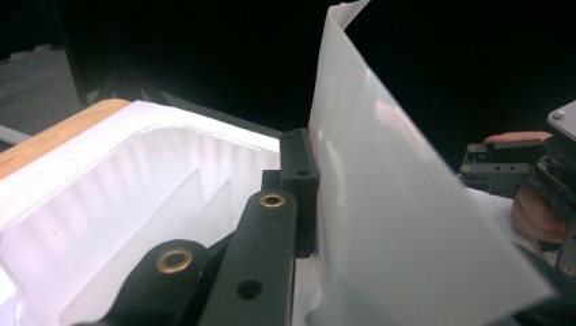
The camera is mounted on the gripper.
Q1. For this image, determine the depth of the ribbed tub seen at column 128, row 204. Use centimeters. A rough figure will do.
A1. I'd estimate 21 cm.

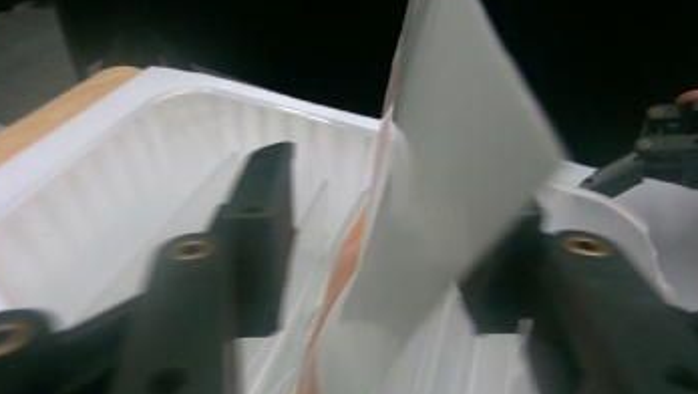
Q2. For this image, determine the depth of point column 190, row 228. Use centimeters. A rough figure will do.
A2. I'd estimate 21 cm.

